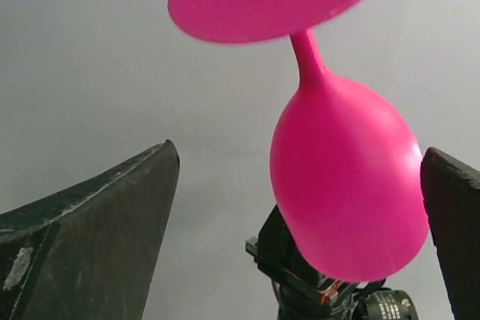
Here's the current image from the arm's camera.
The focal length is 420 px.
Query: Tell me how much farther the gripper must advance to line up with the stem. [cm]
Result: 3.9 centimetres
Query: My fingers vs the stem: how far apart, left to right? [cm]
Result: Right by 0.6 centimetres
